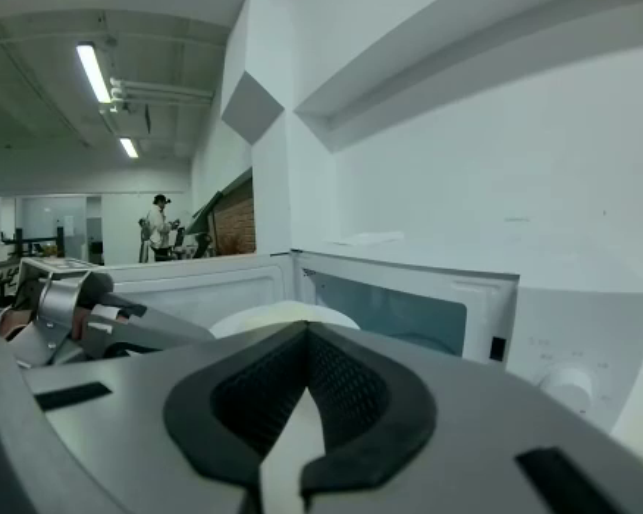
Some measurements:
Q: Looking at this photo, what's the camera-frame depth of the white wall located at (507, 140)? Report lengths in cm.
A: Along the camera's viewing axis, the white wall located at (507, 140) is 35 cm out.
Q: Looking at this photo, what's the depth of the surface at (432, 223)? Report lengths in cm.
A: Along the camera's viewing axis, the surface at (432, 223) is 54 cm out.
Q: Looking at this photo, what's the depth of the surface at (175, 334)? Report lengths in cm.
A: Along the camera's viewing axis, the surface at (175, 334) is 16 cm out.
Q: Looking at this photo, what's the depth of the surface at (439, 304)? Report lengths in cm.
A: Along the camera's viewing axis, the surface at (439, 304) is 47 cm out.
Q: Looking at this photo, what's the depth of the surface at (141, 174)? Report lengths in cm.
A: Along the camera's viewing axis, the surface at (141, 174) is 363 cm out.
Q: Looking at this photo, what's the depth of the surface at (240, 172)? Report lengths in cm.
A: Along the camera's viewing axis, the surface at (240, 172) is 145 cm out.
